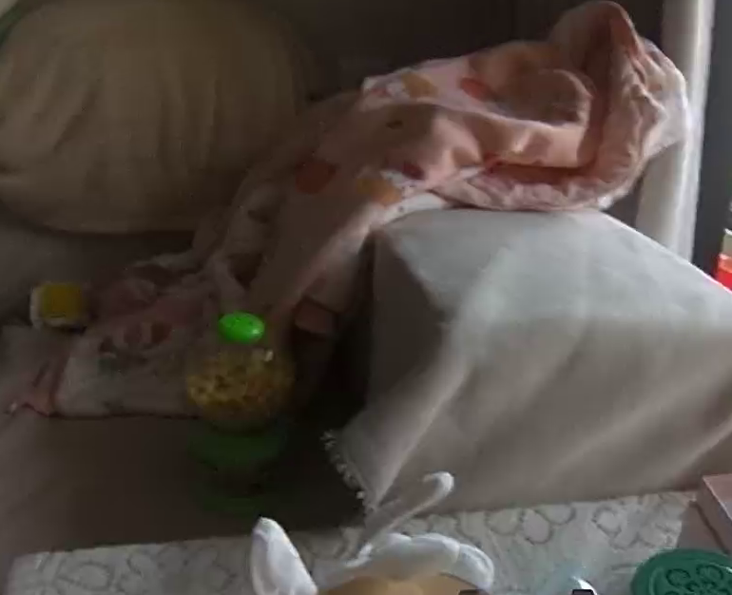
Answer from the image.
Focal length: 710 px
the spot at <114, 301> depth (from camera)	86.2 cm
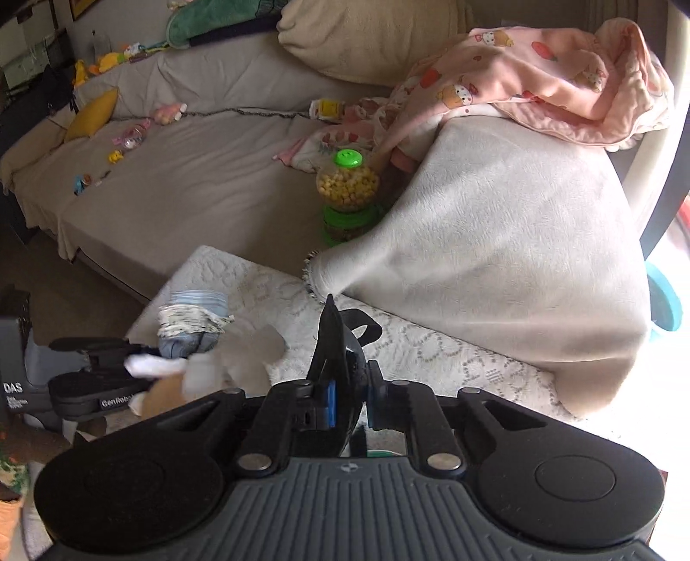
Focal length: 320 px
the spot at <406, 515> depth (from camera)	4.1 cm
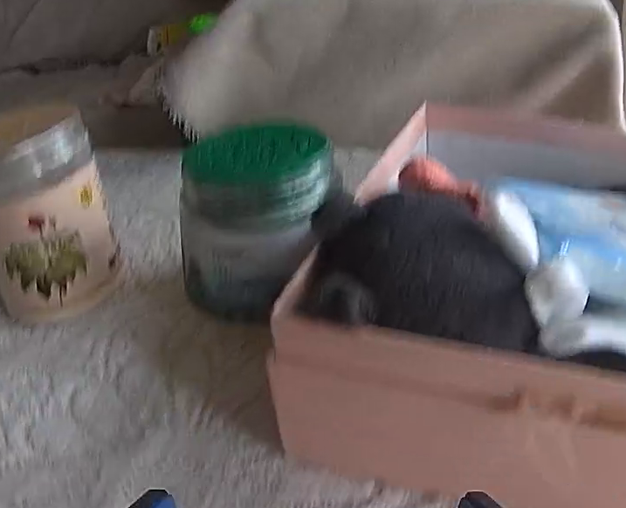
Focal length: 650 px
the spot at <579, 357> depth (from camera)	19.4 cm
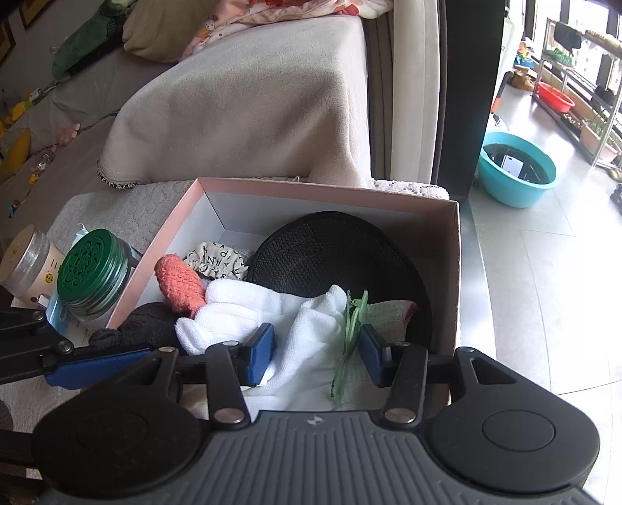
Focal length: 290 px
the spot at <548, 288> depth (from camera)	72.8 cm
